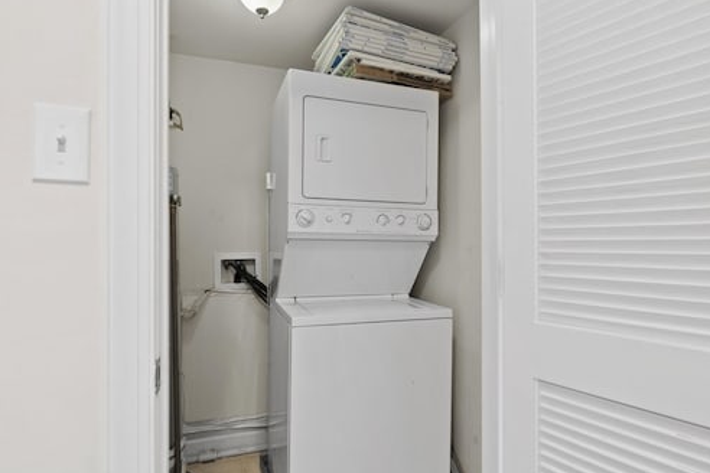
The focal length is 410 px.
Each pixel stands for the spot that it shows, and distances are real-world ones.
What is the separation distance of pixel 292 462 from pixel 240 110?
193 cm

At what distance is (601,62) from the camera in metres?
0.76

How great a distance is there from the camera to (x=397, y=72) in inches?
77.9

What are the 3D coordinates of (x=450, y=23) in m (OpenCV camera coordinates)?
(0.49, -1.07, 2.09)

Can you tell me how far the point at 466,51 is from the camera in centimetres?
198

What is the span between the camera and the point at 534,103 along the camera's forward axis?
0.88m

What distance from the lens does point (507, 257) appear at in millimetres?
950

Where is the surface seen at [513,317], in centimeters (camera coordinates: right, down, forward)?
(36, 19, 93)

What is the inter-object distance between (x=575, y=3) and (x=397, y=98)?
1.18m

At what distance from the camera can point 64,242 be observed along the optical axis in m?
0.74

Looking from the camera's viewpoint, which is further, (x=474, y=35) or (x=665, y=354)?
(x=474, y=35)

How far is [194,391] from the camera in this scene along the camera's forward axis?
2.37m

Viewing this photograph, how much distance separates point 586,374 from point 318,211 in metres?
1.26

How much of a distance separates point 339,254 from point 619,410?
4.47ft

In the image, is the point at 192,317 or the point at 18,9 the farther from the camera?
the point at 192,317

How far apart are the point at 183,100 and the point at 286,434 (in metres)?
1.89

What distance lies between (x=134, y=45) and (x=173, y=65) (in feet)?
6.16

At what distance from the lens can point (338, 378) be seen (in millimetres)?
1684

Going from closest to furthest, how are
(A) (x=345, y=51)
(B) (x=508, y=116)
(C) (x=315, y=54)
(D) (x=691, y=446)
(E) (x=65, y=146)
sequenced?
(D) (x=691, y=446), (E) (x=65, y=146), (B) (x=508, y=116), (A) (x=345, y=51), (C) (x=315, y=54)

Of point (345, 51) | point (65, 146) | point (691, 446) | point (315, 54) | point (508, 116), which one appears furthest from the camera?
point (315, 54)

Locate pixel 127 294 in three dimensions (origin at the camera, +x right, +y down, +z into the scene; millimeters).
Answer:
(-404, 105, 750)

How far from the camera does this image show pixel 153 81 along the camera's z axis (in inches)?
30.7

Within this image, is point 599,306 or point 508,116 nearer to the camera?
point 599,306
